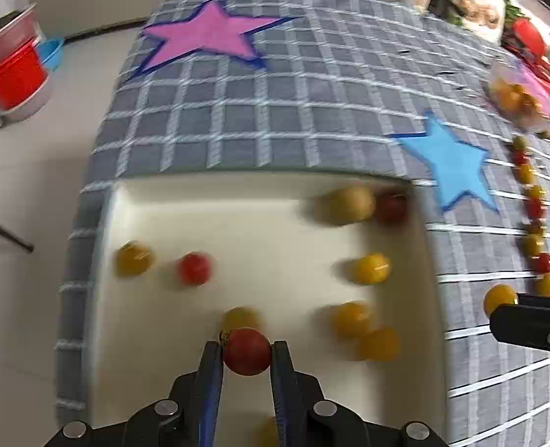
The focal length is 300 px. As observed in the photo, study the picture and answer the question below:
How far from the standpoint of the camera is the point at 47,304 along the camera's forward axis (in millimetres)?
661

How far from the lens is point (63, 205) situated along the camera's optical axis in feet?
2.65

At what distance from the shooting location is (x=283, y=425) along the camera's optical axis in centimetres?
6.9

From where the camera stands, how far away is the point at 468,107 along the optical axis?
0.996ft

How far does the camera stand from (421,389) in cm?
15.5

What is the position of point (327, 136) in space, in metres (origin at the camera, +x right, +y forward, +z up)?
(0.046, 0.252, 0.076)

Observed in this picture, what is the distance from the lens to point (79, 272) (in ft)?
0.60

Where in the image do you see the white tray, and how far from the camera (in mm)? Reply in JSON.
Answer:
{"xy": [166, 203], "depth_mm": 208}

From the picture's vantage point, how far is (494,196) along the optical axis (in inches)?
9.63

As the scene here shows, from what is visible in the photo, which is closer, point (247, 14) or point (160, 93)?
point (160, 93)

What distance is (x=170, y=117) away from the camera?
0.25 metres

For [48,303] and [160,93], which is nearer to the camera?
[160,93]

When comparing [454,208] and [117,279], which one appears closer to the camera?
[117,279]

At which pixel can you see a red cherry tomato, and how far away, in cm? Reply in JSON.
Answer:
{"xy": [247, 351], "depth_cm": 10.7}

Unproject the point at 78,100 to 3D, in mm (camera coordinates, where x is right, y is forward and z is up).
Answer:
(-832, 1048, 582)

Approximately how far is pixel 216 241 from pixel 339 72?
0.770 ft

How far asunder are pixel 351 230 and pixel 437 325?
0.09 m

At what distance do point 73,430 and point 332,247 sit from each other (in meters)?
0.18

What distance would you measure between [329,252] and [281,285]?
0.04 m
